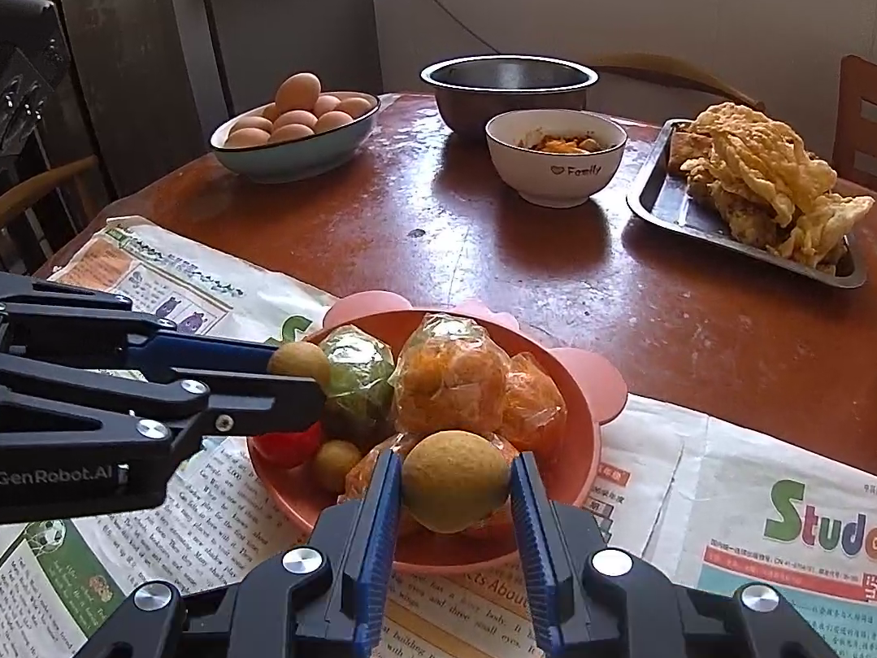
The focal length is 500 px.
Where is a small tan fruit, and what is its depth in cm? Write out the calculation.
Pixel: (336, 465)
Edge pixels: (321, 485), (347, 441)
Span in the image = sqrt((347 - 321)**2 + (485 - 441)**2) = 51 px
Real span ~ 2.1 cm
Distance from the camera = focal length * real span / span in the image = 500 * 2.1 / 51 = 20.6 cm
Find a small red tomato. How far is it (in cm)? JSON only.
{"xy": [287, 447], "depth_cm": 19.1}
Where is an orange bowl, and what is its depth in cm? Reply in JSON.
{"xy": [575, 459], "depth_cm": 19.1}
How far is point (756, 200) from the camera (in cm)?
32.5
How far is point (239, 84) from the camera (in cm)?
78.3
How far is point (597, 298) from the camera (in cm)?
29.8
